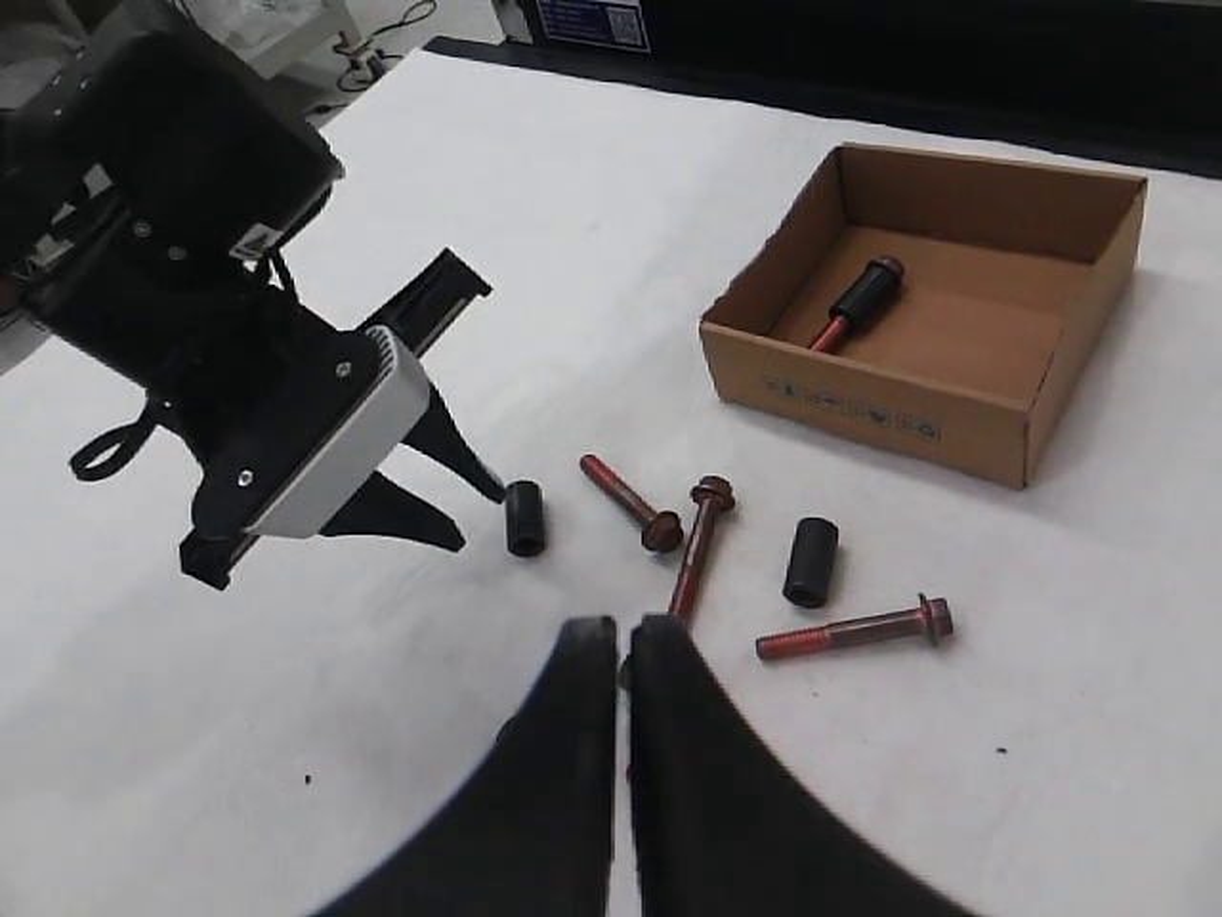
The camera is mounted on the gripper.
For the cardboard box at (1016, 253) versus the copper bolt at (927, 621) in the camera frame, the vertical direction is up.
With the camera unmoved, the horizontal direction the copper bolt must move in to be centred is left.
